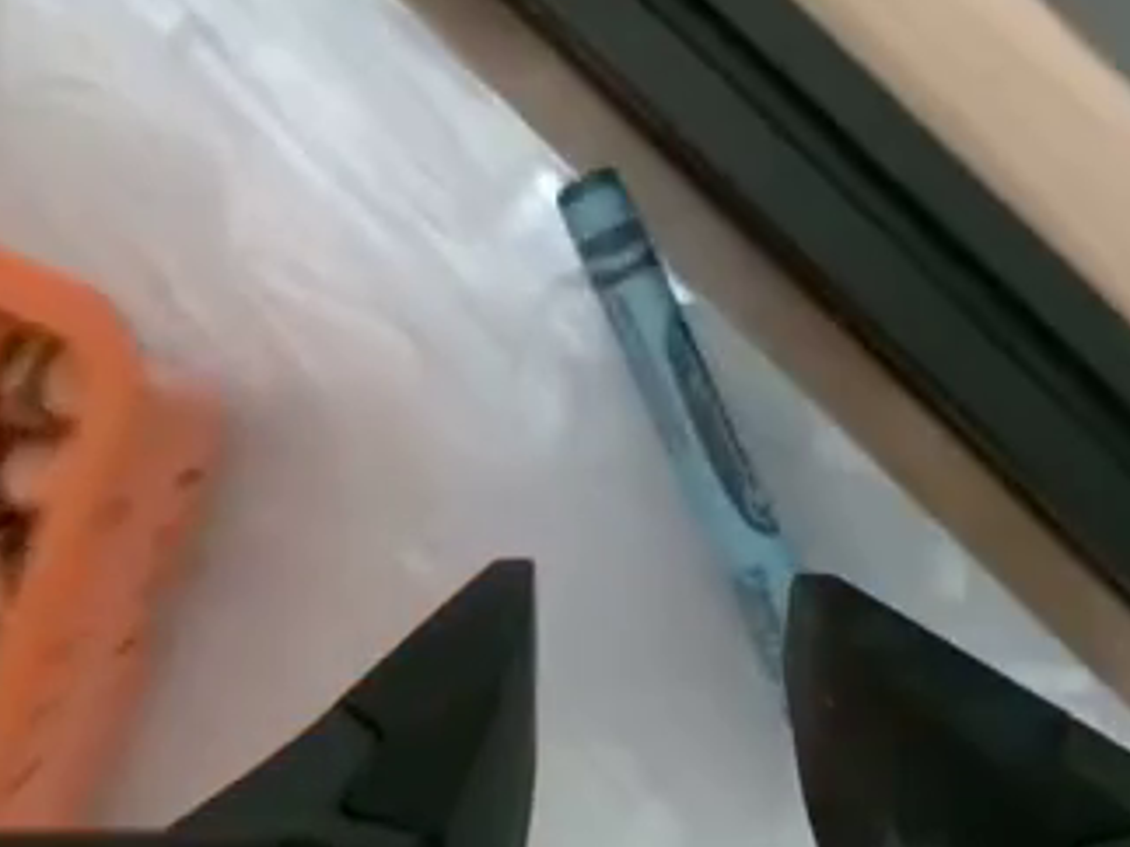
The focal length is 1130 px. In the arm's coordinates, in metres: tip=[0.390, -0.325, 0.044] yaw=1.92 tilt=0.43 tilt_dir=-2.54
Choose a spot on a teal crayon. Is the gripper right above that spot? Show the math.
Teal crayon: pixel (680, 421)
Spot straight below the gripper: (682, 580)
Gap right in the picture: about -0.001 m
Gap up in the picture: about 0.021 m
Picture right, in the arm's axes = (cos(yaw), sin(yaw)) = (cos(1.92), sin(1.92)) = (-0.342, 0.940)
Picture up, in the arm's axes = (-sin(yaw), cos(yaw)) = (-0.940, -0.342)
Move = gap right * picture right + gap up * picture up = -0.001 * (-0.342, 0.940) + 0.021 * (-0.940, -0.342) = (-0.019, -0.008) m
New position = tip + move = (0.390, -0.325) + (-0.019, -0.008) = (0.371, -0.333) m
Distance to move = sqrt((-0.019)^2 + (-0.008)^2) = 0.021 m
Lined up (within 0.02 m)? 0.021 >= 0.02, so no
